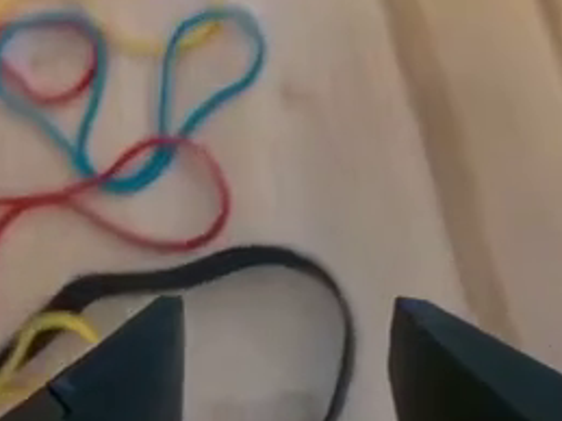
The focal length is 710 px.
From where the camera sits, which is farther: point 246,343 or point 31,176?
point 31,176

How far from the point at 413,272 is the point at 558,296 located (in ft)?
0.12

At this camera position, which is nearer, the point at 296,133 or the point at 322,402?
the point at 322,402

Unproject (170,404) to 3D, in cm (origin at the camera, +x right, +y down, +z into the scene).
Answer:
(-1.4, 2.5, 9.0)

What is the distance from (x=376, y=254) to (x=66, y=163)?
102mm

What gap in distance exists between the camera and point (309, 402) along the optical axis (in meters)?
0.19

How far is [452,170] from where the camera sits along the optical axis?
20.2 cm

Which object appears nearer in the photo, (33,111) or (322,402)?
(322,402)

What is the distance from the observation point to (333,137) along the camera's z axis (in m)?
0.21

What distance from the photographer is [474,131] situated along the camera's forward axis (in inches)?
8.07

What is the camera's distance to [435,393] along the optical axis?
0.09 metres

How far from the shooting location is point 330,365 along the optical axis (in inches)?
7.44

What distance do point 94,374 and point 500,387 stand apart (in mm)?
44

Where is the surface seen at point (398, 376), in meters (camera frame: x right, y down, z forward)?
(0.017, 0.024, 0.104)

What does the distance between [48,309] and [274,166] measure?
0.08 metres

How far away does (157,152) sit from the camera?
219 mm

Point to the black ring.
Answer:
(259, 296)

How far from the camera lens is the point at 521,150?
0.659 ft
